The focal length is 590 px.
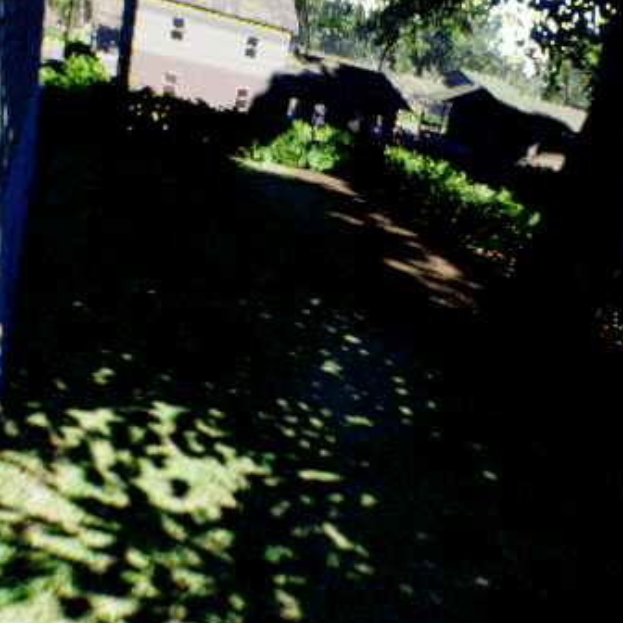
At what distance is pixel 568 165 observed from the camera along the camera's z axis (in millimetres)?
12512

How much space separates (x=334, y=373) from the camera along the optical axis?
11.5m

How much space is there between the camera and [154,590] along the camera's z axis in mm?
6447

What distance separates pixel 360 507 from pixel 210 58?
3720 centimetres

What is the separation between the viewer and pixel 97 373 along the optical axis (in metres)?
9.74

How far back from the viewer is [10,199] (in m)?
6.98

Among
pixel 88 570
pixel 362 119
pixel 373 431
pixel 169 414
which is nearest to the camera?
pixel 88 570

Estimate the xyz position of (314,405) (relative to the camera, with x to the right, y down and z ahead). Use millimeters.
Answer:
(59, 1560, 10319)

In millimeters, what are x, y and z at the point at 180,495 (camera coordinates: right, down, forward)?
(-1636, 2286, 7729)

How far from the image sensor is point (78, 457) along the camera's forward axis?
7.95m

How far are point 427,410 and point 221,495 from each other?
14.9 feet

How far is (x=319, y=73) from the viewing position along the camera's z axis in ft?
144

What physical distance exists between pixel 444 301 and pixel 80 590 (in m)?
12.4

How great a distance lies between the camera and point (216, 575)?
6775 millimetres

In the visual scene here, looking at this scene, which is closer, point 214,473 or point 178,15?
point 214,473

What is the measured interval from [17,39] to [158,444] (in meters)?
5.36

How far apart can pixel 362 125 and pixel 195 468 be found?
134 feet

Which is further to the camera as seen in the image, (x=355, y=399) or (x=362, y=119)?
(x=362, y=119)

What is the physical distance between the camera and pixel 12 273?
30.4ft

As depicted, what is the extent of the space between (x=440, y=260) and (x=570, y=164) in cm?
824

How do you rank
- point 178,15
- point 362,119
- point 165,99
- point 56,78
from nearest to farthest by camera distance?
point 56,78, point 165,99, point 178,15, point 362,119

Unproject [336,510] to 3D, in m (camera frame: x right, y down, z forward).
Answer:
(0.34, 2.60, 8.11)

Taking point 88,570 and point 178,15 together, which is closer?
point 88,570
